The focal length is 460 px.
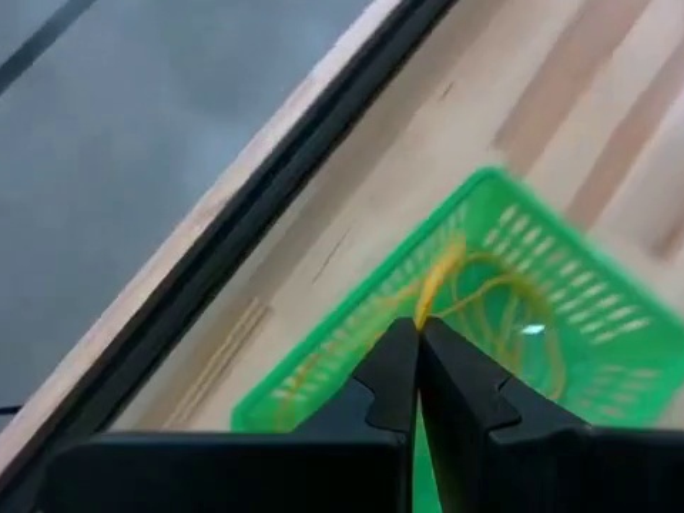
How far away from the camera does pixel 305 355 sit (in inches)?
7.26

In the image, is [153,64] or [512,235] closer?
[512,235]

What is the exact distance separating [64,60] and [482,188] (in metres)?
1.48

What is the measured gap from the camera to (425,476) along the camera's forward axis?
20.9cm

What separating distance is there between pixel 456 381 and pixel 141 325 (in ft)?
0.68

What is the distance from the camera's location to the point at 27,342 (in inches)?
44.09

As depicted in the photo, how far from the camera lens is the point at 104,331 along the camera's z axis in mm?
247

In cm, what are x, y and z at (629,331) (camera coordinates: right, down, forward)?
(12.2, 3.2, 18.5)

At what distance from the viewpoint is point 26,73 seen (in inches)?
52.00

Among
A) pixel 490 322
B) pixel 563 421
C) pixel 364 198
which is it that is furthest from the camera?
pixel 364 198

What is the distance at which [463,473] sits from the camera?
0.07 metres

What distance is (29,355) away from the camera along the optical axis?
1.11 m

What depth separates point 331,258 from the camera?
25.1 cm

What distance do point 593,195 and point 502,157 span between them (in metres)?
0.05

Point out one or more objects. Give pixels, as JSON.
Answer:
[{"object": "thin yellow band", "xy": [435, 278]}]

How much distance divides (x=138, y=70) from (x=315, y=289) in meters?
1.26

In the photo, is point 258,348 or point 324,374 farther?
point 258,348

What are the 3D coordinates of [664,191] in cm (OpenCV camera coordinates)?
(17.4, -3.5, 23.5)
